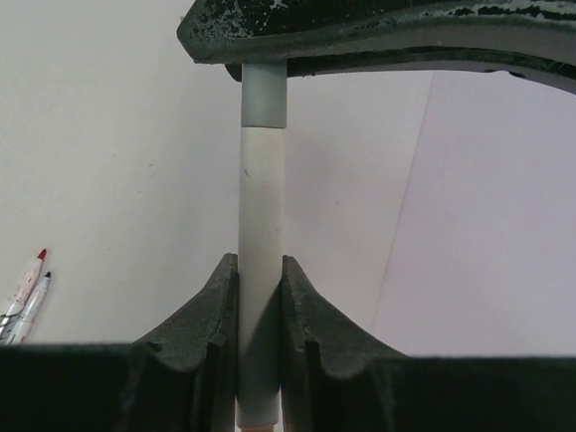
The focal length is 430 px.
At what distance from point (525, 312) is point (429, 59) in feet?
1.740

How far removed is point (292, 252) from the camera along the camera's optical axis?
0.470 metres

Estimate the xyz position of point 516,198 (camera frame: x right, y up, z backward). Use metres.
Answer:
(0.299, 0.023, -0.575)

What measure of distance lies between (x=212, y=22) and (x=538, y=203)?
563mm

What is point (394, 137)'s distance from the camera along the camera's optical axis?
24.19 inches

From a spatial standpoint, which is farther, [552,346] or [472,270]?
[472,270]

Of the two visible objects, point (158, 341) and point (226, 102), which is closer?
point (158, 341)

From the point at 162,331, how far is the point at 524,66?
0.309 feet

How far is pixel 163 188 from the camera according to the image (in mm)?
330

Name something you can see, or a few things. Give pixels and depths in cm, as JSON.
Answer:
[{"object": "white barrel", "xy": [262, 195], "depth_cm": 11.7}, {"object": "cap", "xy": [265, 96], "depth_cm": 11.5}]

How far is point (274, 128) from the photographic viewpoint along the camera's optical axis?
4.57 inches

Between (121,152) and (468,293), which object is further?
(468,293)

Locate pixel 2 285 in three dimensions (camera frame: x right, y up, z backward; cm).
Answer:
(-17.4, -4.2, -25.0)

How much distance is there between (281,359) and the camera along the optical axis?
0.115 meters

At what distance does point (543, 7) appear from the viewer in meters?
0.069

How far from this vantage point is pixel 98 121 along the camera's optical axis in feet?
0.930

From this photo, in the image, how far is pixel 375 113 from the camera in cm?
56.6

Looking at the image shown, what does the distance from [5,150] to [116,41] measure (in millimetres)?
104
